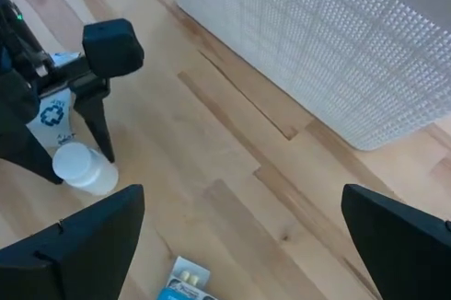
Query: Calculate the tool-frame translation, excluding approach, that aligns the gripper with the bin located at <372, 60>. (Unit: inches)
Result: Move the gripper 3.8in to the right and 1.6in up.
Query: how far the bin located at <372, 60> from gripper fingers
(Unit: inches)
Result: 6.5in from the fingertips.
